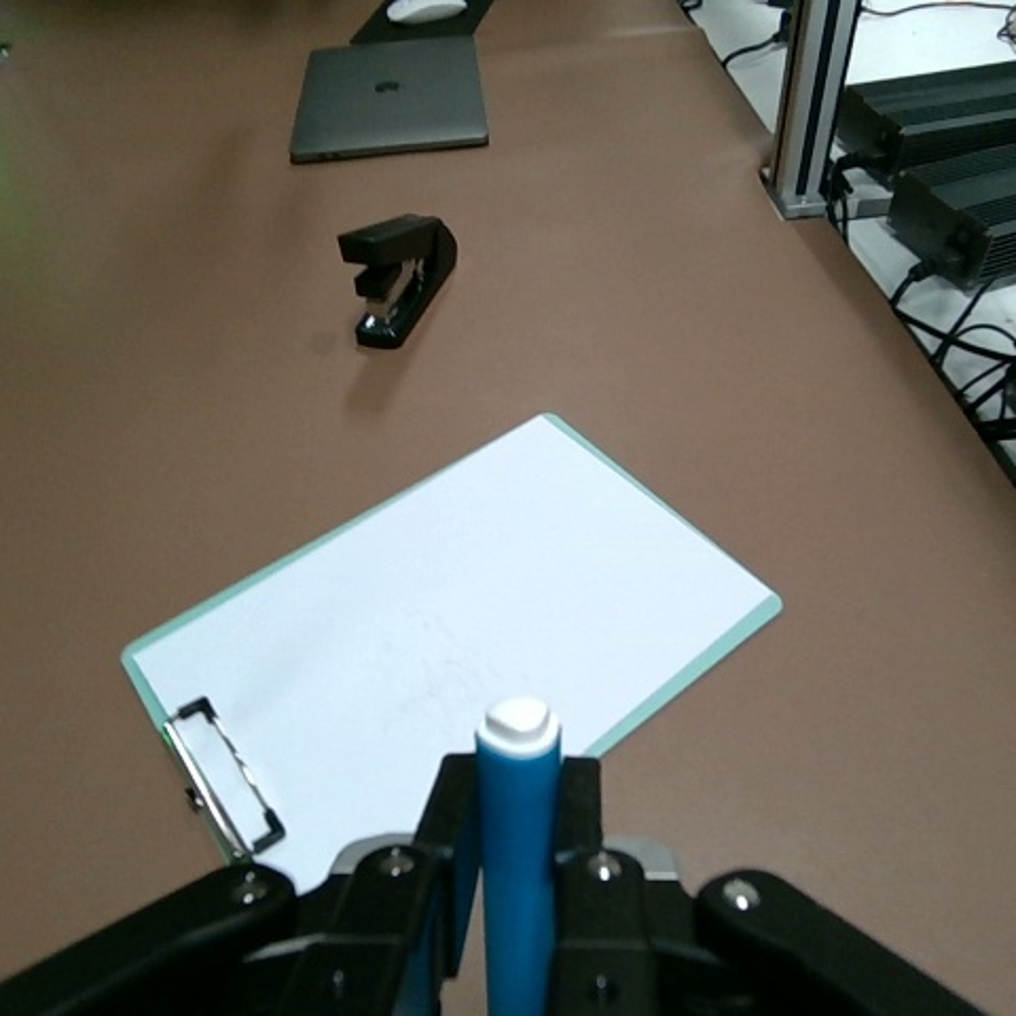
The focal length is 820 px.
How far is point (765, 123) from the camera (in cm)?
90.0
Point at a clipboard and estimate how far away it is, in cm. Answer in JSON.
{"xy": [312, 693], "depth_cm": 43.7}
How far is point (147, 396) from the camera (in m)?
0.611
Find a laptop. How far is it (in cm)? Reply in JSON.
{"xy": [384, 96], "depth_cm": 94.4}
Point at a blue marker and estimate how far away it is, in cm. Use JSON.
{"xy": [519, 735], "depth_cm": 14.2}
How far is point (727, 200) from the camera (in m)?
0.787
